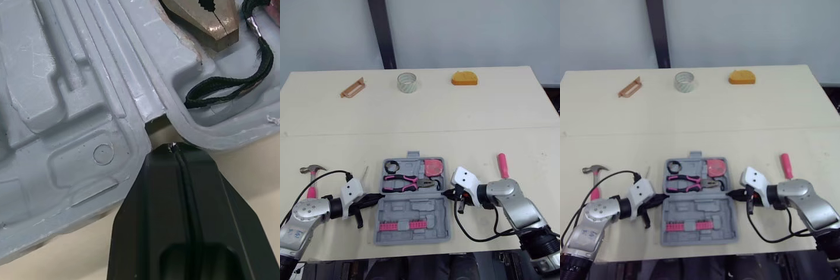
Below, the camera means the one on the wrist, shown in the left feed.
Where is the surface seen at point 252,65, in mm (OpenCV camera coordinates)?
(43, -28, 112)

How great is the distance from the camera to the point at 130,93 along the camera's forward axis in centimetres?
10.0

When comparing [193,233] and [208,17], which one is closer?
[193,233]

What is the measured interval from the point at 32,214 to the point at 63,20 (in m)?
0.078

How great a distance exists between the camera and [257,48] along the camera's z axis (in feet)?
0.370

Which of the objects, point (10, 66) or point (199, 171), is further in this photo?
point (10, 66)

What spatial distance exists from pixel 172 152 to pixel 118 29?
0.051m

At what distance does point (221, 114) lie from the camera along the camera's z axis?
109 mm

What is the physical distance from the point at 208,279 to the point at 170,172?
0.087ft

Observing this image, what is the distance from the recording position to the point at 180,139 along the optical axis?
11.2cm

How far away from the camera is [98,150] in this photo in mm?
116

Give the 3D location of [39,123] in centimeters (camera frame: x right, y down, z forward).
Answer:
(-3.6, -0.6, 10.9)

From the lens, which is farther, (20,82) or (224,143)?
(20,82)

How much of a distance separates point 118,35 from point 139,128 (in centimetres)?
3.7

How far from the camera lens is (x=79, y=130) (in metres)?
0.117

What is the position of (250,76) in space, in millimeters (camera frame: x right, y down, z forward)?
(41, -24, 111)

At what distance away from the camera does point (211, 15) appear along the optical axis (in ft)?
0.334

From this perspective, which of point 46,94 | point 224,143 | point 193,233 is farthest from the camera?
point 46,94

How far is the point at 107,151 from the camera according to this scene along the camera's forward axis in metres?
0.116

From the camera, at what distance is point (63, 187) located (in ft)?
0.375

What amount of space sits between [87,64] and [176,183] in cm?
6.4

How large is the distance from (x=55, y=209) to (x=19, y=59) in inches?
2.38

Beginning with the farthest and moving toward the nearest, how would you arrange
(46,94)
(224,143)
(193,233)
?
(46,94) → (224,143) → (193,233)
